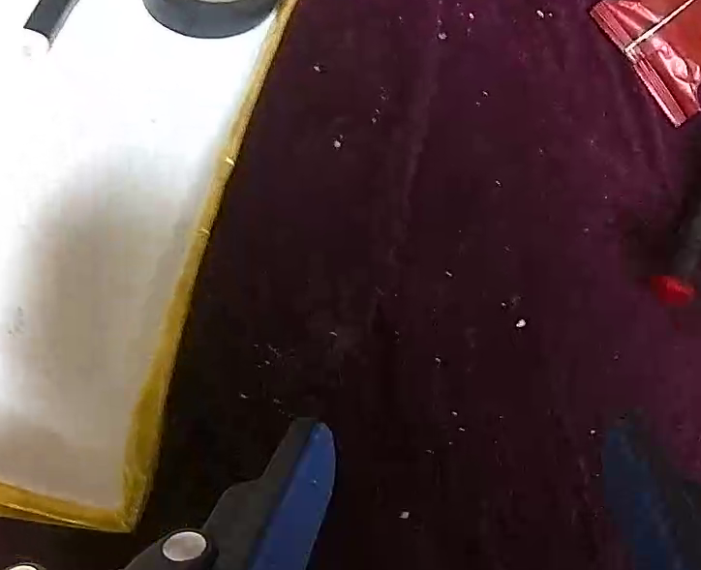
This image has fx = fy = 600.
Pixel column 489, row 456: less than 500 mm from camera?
Yep.
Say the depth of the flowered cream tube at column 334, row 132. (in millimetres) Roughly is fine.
No flowered cream tube in view.
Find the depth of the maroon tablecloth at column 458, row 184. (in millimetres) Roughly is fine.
237
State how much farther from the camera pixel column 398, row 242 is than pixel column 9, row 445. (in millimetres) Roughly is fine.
65
